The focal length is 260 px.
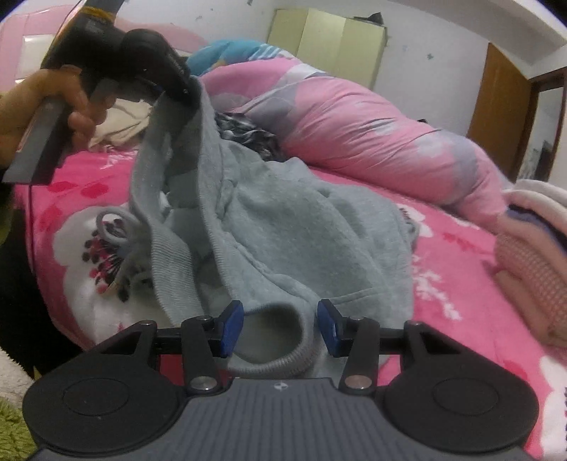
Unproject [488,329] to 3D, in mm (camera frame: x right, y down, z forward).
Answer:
(259, 107, 251)

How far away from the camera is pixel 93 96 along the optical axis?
150 millimetres

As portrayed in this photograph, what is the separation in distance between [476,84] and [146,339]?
290.0cm

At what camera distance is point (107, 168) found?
391 mm

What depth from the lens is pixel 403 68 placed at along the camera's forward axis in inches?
76.65

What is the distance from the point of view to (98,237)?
22.9 centimetres

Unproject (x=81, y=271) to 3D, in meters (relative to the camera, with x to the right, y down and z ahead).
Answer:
(-0.191, 0.025, 0.196)

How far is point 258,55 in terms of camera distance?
0.734 metres

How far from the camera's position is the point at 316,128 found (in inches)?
26.97

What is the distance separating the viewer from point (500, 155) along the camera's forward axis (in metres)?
1.736

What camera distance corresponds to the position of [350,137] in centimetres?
68.2

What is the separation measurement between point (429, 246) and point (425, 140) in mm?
417

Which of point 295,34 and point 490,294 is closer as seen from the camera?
point 490,294

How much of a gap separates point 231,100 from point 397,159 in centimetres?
54.0

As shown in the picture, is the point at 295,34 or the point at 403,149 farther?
the point at 295,34

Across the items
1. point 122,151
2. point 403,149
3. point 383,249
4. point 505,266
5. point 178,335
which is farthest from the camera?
point 403,149

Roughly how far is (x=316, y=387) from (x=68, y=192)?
0.413 meters

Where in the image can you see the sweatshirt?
(284, 231)
